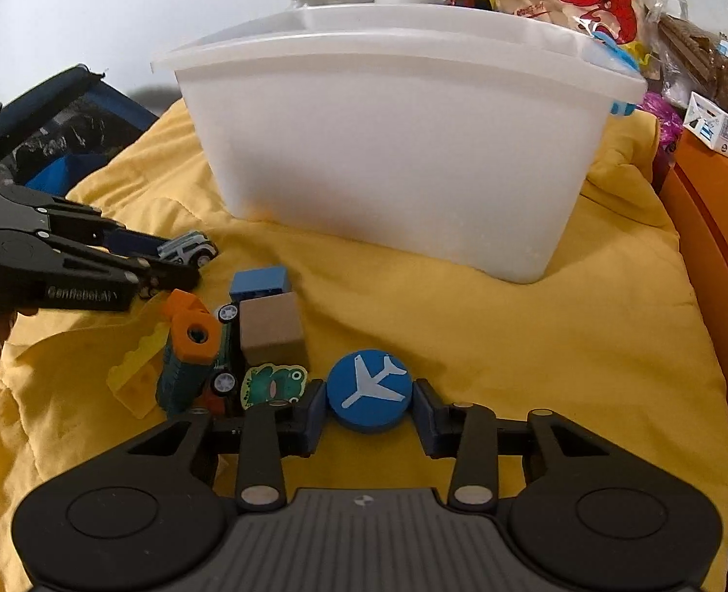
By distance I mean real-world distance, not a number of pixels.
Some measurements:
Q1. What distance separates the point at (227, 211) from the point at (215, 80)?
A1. About 11.8 centimeters apart.

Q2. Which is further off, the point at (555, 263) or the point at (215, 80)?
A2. Probably the point at (555, 263).

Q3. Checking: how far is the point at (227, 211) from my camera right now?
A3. Estimated at 26.8 centimeters.

